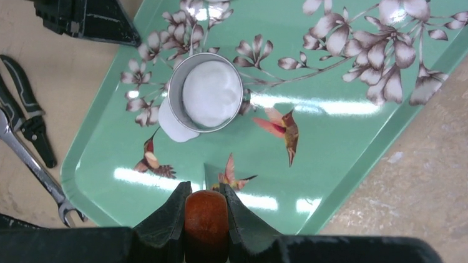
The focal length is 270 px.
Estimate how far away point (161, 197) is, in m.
0.348
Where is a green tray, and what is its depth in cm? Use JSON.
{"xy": [325, 48], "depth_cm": 28.3}
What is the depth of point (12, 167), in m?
0.413
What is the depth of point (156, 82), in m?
0.332
